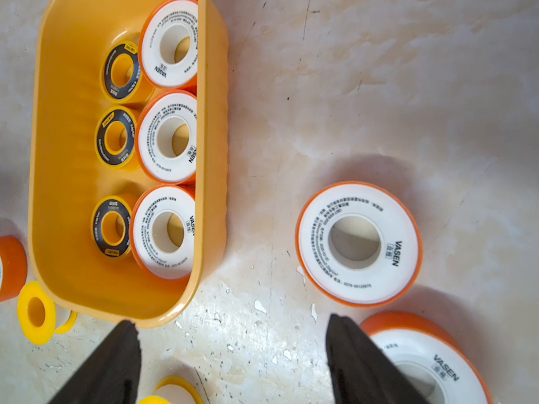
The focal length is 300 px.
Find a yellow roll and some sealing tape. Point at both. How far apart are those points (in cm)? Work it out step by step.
Yellow roll: at (44, 318), depth ≈ 30.6 cm
Sealing tape: at (360, 251), depth ≈ 20.6 cm
Offset across the image ≈ 29.6 cm
Depth offset = 30.6 - 20.6 = 10.0 cm
Distance = √(offset across the image² + depth offset²) = √(29.6² + 10.0²) = 31.2 cm
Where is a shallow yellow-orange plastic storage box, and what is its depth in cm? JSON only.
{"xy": [103, 4], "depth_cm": 26.6}
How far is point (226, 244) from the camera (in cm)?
23.7
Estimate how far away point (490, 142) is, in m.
0.180
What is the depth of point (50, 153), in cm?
26.4
